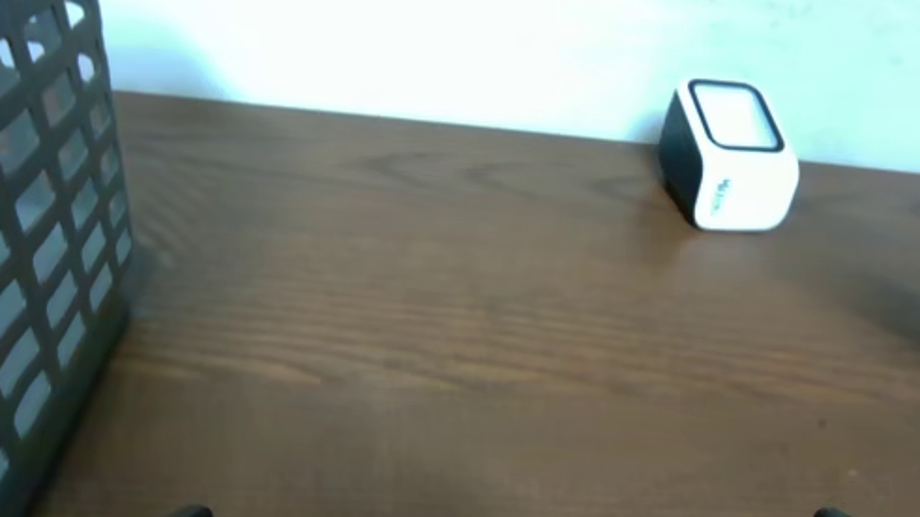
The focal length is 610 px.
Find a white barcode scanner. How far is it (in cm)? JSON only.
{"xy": [727, 158], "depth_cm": 46.2}
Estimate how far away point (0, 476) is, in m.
0.222
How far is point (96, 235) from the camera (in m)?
0.284
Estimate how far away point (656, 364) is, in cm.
37.8
